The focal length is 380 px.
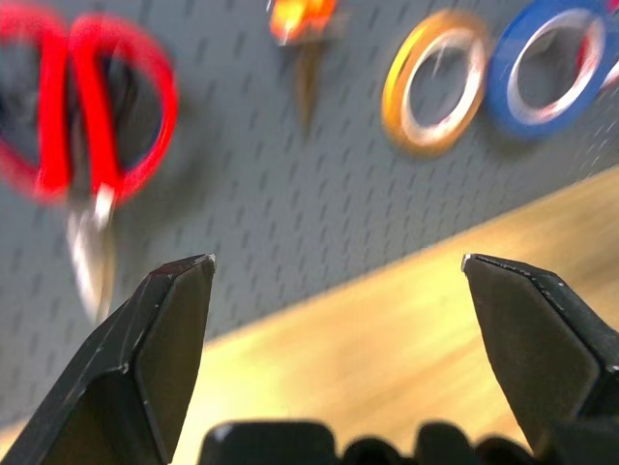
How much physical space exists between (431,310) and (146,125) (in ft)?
0.940

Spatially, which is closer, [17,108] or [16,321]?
[17,108]

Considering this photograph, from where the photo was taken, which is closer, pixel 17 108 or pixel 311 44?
pixel 17 108

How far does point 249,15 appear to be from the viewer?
0.682 ft

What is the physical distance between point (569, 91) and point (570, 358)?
356mm

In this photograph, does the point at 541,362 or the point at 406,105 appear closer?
the point at 541,362

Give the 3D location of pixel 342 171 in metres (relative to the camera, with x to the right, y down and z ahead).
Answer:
(0.026, -0.049, 0.300)

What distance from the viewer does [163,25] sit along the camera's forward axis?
0.640 feet

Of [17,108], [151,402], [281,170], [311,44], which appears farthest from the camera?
[281,170]

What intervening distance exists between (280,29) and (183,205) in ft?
0.418

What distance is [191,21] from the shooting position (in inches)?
7.85

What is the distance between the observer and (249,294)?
1.112ft

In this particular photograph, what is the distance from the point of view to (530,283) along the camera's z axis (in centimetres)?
8.0

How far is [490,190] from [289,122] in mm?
246

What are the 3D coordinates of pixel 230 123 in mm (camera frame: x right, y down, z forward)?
(-50, -70, 240)

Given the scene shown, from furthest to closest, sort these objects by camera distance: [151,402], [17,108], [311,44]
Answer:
[311,44], [17,108], [151,402]

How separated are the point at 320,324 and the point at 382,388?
0.081 m

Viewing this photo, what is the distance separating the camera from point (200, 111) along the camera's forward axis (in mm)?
228

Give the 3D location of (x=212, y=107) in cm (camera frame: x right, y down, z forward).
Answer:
(-5.8, -7.7, 23.0)

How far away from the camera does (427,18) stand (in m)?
0.254

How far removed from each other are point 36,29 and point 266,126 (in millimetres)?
129

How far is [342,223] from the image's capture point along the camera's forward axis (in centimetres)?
33.3

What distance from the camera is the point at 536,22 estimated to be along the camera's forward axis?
0.274m
